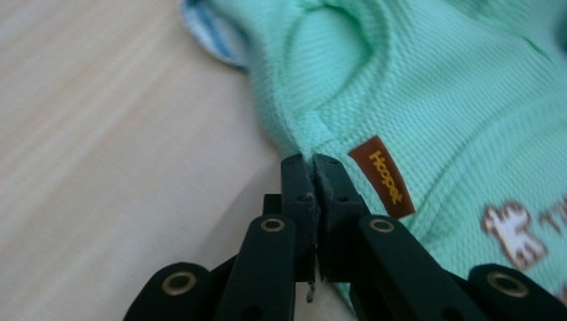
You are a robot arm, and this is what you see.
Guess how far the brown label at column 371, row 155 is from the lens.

9.7 cm.

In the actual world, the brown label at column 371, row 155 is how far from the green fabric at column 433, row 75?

4.6 cm.

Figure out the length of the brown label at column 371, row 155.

2.7 cm.

